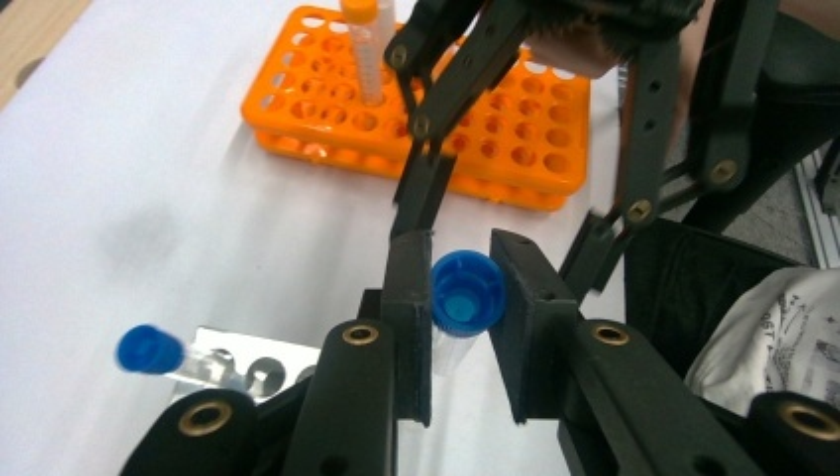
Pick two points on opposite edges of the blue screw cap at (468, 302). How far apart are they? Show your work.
Real size ≈ 1.8 cm
Endpoints: (468, 250), (468, 336)
Size in the image = 336 − 250 = 86 px
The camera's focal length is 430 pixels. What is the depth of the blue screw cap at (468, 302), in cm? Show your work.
Distance from the camera = focal length × real size / size in the image = 430 × 1.8 / 86 = 9.0 cm
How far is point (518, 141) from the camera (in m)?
0.299
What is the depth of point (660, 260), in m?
0.430
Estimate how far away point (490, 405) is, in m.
0.268
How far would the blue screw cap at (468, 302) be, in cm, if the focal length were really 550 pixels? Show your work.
Distance from the camera = focal length × real size / size in the image = 550 × 1.8 / 86 = 11.5 cm
